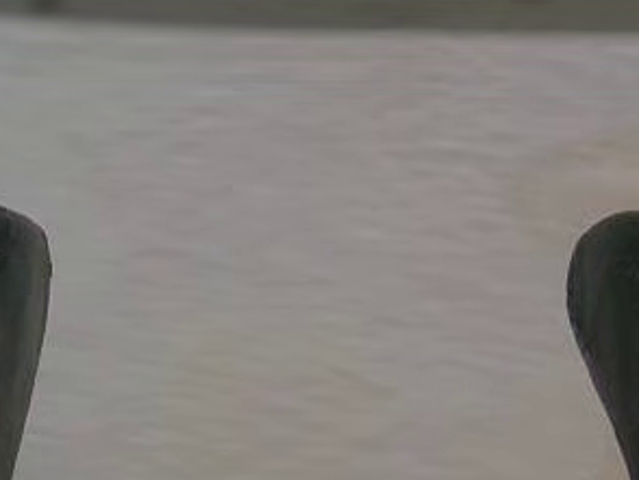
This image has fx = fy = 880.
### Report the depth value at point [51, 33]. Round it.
Around 15 cm.

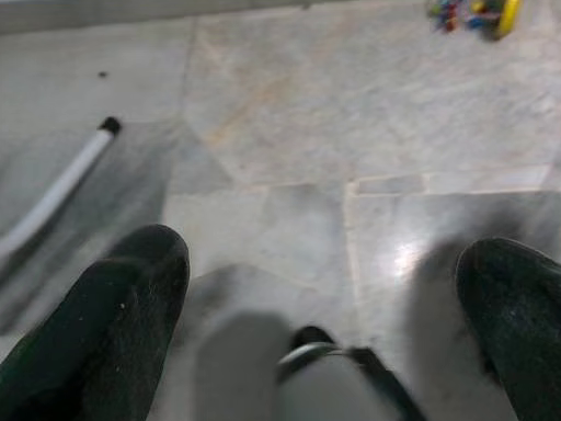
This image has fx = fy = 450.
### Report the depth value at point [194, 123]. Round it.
Around 69 cm.

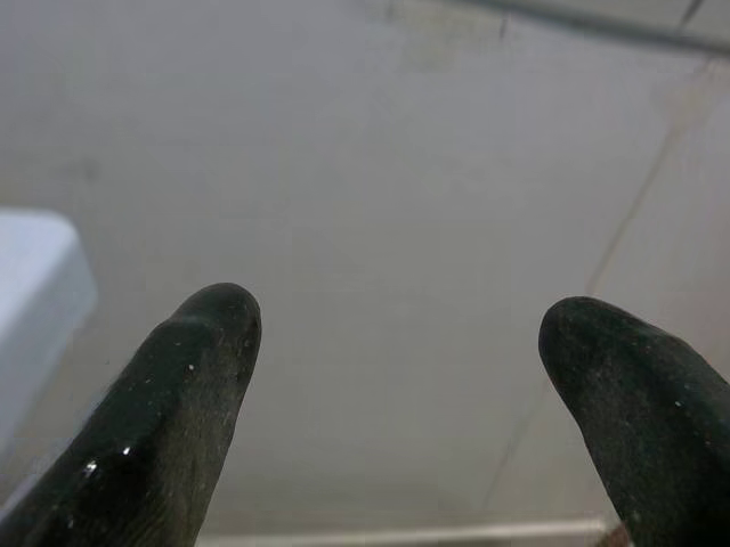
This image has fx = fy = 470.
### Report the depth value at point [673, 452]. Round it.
Around 6 cm.

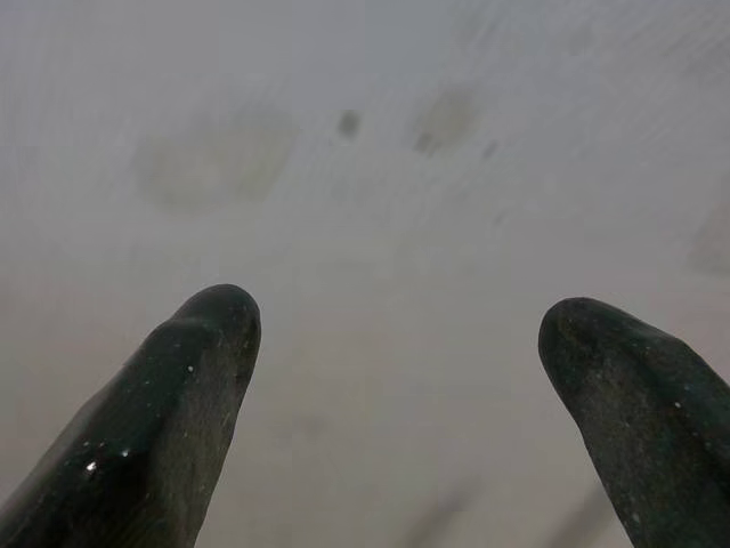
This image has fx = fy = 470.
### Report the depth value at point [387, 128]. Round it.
Around 20 cm.

